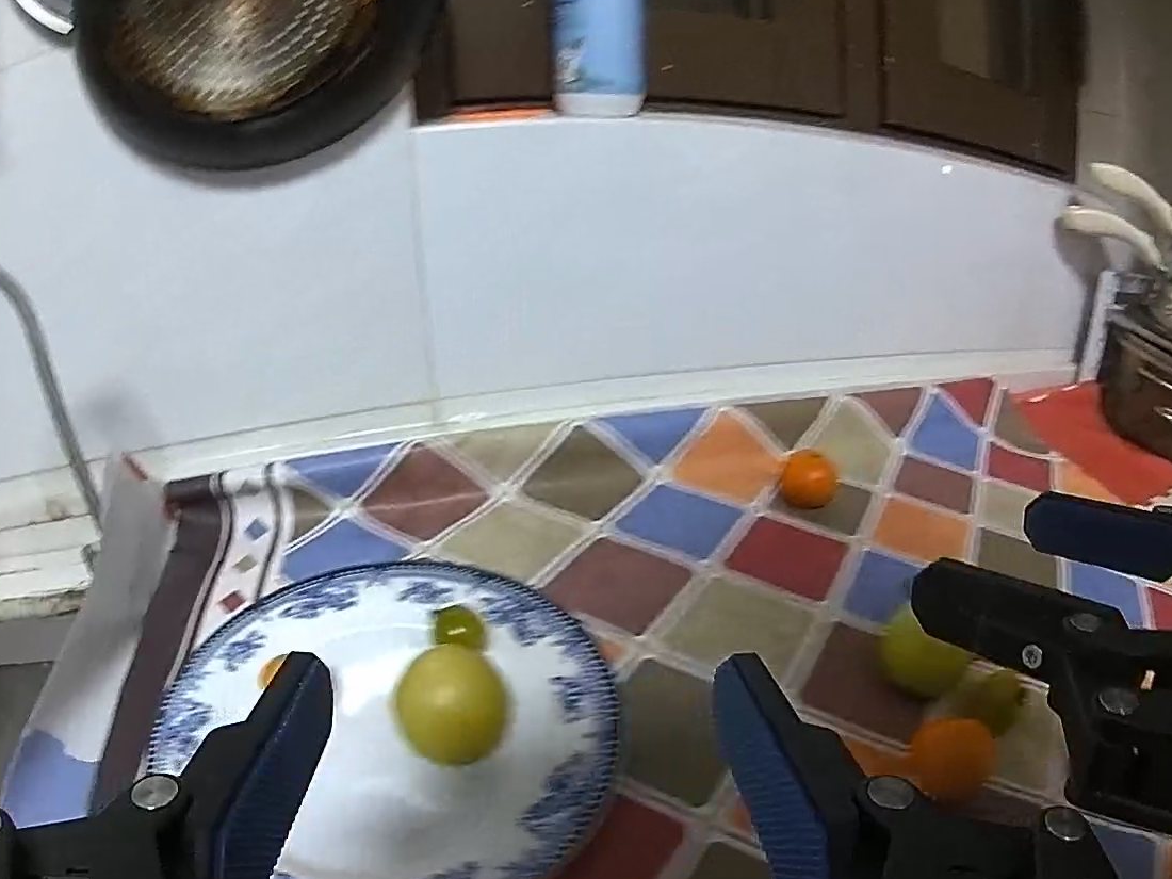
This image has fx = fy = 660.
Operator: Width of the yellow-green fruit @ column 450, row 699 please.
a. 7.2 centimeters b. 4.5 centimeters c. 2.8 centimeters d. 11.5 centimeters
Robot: b
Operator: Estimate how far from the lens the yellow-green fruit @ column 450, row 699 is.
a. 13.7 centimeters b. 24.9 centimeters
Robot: b
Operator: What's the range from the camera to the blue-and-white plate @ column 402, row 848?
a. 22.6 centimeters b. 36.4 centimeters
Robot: a
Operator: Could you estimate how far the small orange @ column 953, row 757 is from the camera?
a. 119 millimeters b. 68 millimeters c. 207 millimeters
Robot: c
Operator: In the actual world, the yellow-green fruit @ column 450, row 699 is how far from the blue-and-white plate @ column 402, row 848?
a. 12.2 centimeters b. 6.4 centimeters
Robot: b
